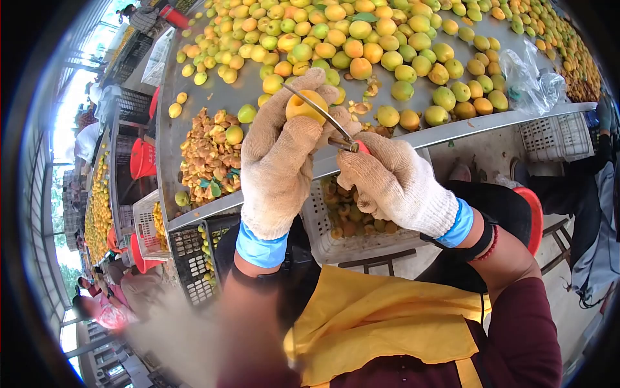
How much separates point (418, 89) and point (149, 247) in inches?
69.31

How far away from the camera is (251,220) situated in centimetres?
19.0

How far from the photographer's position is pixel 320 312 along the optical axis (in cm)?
33.7

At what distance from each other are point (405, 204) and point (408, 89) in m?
0.26

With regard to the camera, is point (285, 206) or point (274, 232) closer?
point (285, 206)

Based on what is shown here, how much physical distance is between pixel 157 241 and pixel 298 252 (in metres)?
1.46

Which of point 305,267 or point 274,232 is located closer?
point 274,232

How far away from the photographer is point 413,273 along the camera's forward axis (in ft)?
2.48

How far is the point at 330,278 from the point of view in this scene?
1.228 ft

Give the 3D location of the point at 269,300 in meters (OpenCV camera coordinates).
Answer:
(-0.078, 0.136, 0.231)

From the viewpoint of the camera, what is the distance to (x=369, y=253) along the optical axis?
0.49 m

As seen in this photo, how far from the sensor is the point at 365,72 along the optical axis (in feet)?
1.06

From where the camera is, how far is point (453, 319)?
209 millimetres

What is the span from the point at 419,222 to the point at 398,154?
7.0 centimetres

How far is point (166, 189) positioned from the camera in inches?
19.47

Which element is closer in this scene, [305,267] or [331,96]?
[331,96]

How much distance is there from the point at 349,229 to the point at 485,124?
55.2 cm

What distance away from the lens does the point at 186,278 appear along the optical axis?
30.96 inches

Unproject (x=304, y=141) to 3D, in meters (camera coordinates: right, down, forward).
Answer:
(-0.018, -0.044, 0.149)

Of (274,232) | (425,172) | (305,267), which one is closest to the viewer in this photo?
(425,172)

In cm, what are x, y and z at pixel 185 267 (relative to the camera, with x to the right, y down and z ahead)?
(-74.8, 36.3, 79.9)

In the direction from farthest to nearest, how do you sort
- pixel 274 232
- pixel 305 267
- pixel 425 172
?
pixel 305 267, pixel 274 232, pixel 425 172

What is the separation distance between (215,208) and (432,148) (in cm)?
77.0
